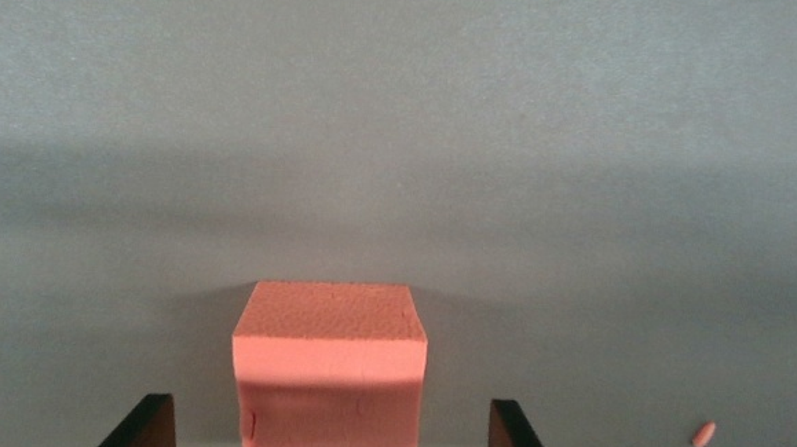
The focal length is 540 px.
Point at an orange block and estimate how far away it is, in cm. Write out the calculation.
Pixel: (328, 361)
Endpoints: (238, 401), (419, 402)
Span in pixels = √((419 − 238)² + (402 − 401)²) = 181 px
Real span ≈ 5.4 cm
Distance = focal length × real span / span in pixels = 540 × 5.4 / 181 = 16.1 cm
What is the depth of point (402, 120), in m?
0.201
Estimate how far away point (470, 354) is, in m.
0.219
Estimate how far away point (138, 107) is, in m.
0.195
